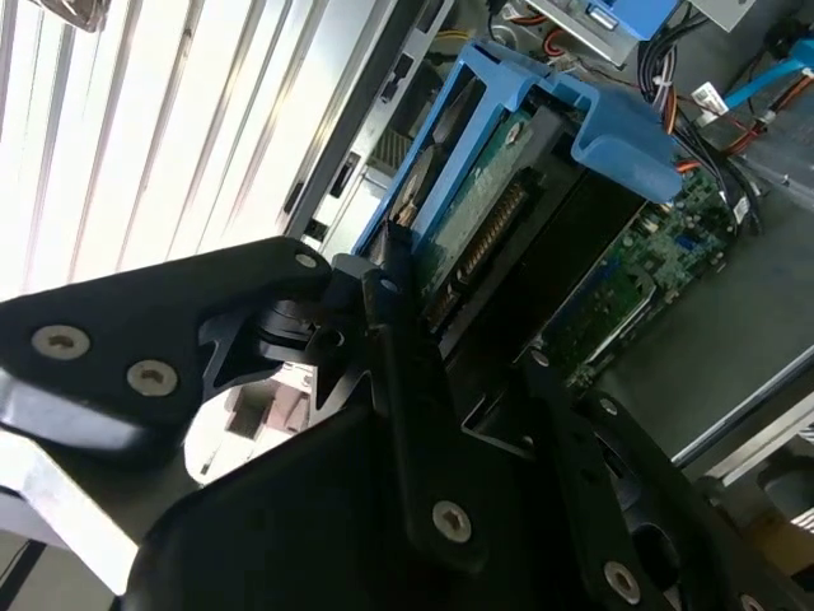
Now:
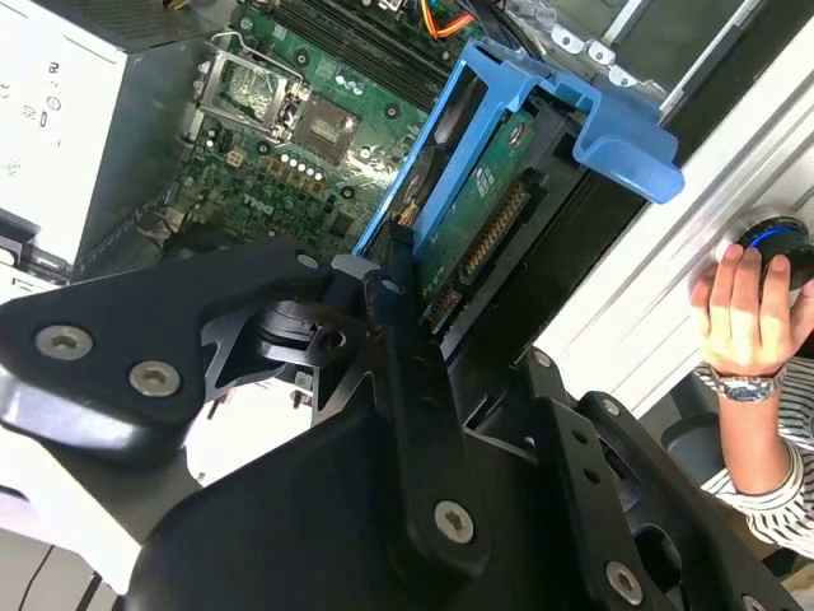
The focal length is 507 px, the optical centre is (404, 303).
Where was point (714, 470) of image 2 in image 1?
[806, 507]
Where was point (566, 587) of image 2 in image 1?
on the gripper
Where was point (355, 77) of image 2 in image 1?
hidden
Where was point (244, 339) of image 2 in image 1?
on the gripper
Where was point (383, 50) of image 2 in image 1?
hidden
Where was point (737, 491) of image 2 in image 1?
out of view
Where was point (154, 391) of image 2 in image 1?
on the gripper
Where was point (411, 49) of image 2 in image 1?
hidden
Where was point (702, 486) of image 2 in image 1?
[793, 522]
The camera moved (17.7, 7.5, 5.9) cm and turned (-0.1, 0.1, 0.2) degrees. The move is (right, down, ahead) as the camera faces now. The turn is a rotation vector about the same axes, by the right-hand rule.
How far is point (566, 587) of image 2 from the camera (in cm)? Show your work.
Match in image 1: it moves with the camera, so can't triangulate
Depth: about 6.8 cm
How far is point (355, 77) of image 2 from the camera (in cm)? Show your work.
Match in image 1: hidden, so can't triangulate
Depth: about 37.2 cm
